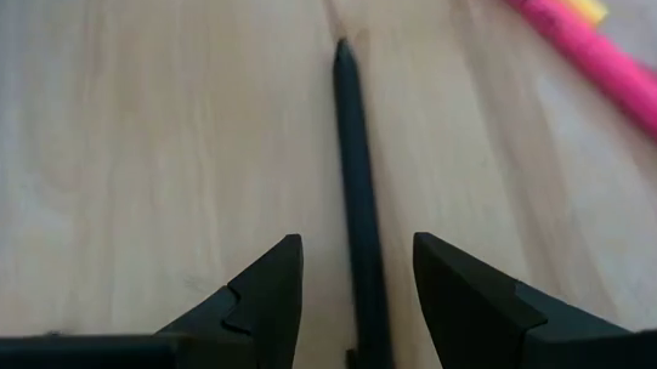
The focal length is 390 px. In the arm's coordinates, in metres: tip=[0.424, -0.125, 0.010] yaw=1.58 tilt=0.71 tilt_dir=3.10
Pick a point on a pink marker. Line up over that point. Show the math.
Pink marker: pixel (643, 95)
Going straight down, the gripper lands at: (351, 250)
Error right in the picture ≈ 0.094 m
Error up in the picture ≈ 0.047 m
Picture right, in the arm's axes = (cos(yaw), sin(yaw)) = (cos(1.58), sin(1.58)) = (-0.009, 1.000)
Picture up, in the arm's axes = (-sin(yaw), cos(yaw)) = (-1.000, -0.009)
Move = error right · picture right + error up · picture up = 0.094 · (-0.009, 1.000) + 0.047 · (-1.000, -0.009) = (-0.048, 0.094) m
Target = tip + move = (0.424, -0.125) + (-0.048, 0.094) = (0.376, -0.031) m
Length of the move = √((-0.048)² + 0.094²) = 0.106 m
Lined up before the move (within 0.02 m)? 0.106 ≥ 0.02, so no
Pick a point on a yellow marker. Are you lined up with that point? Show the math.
Yellow marker: pixel (583, 3)
Going straight down, the gripper lands at: (351, 250)
Error right in the picture ≈ 0.085 m
Error up in the picture ≈ 0.086 m
Picture right, in the arm's axes = (cos(yaw), sin(yaw)) = (cos(1.58), sin(1.58)) = (-0.009, 1.000)
Picture up, in the arm's axes = (-sin(yaw), cos(yaw)) = (-1.000, -0.009)
Move = error right · picture right + error up · picture up = 0.085 · (-0.009, 1.000) + 0.086 · (-1.000, -0.009) = (-0.087, 0.084) m
Target = tip + move = (0.424, -0.125) + (-0.087, 0.084) = (0.337, -0.041) m
Length of the move = √((-0.087)² + 0.084²) = 0.121 m
Lined up (within 0.02 m)? 0.121 ≥ 0.02, so no
